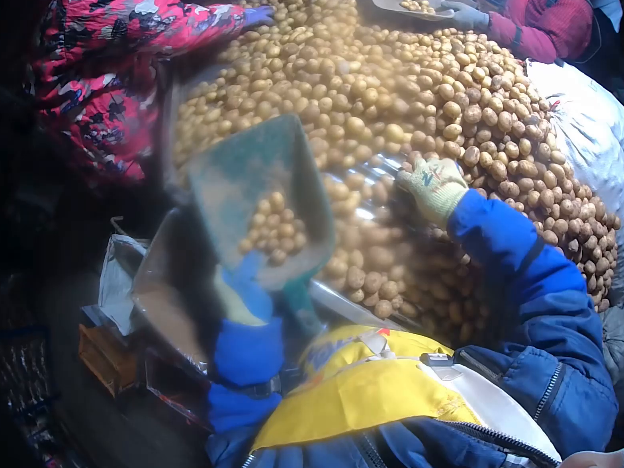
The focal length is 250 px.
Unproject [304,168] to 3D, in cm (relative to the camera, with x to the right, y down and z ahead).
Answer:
(-1.3, -9.7, 35.9)

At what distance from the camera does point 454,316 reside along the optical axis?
1.270ft

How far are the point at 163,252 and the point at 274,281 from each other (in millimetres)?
303

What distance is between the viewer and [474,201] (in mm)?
281

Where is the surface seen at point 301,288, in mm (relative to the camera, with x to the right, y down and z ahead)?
(-16, 80, 352)

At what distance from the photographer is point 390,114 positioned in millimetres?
420

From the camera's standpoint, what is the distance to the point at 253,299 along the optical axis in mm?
321

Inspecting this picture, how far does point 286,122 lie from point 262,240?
18.9 centimetres

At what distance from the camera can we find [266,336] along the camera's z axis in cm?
31.3

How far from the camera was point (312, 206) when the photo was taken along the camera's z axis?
1.210 ft

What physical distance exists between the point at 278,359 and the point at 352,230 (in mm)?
249

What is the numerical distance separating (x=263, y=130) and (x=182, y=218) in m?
0.268

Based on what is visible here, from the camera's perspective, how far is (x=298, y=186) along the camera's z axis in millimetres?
374

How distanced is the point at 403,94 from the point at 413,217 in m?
0.242

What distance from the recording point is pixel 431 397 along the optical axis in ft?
0.445

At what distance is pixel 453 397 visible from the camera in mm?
127

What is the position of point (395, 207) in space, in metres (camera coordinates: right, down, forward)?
(0.154, -0.049, 0.437)
